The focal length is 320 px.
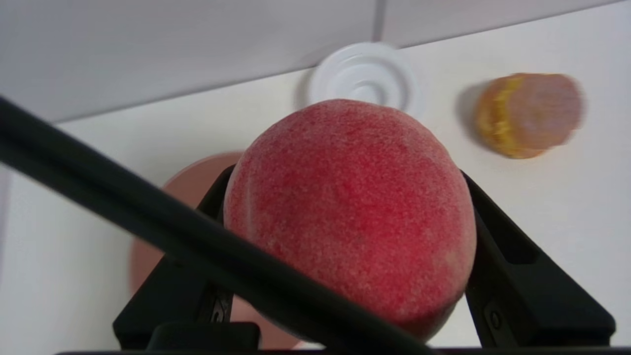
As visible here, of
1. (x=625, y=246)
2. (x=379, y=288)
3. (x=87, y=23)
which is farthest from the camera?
(x=625, y=246)

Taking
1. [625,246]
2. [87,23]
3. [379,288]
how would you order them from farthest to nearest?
[625,246] → [87,23] → [379,288]

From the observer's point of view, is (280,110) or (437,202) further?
(280,110)

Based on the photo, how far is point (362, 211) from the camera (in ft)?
0.22

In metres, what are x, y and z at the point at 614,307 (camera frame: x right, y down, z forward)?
(0.238, 0.102, 0.250)

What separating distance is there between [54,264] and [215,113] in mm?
216

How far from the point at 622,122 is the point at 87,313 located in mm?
528

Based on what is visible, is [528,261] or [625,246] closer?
[528,261]

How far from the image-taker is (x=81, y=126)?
0.35 meters

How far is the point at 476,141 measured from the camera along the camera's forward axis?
0.988 feet

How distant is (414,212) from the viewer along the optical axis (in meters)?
0.07

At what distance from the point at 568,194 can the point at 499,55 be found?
152 mm

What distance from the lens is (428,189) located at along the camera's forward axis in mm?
73

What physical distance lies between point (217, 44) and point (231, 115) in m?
0.07

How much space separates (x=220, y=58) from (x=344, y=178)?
27.8 centimetres

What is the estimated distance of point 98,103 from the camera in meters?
0.33

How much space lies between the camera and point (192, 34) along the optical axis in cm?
26.9

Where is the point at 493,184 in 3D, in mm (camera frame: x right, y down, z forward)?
(163, 4, 288)

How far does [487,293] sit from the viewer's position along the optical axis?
78mm

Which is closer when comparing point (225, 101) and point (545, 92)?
point (545, 92)

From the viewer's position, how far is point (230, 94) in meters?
0.34

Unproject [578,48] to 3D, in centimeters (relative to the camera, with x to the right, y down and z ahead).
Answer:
(26.7, -13.3, 31.8)

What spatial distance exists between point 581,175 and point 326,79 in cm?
25.1
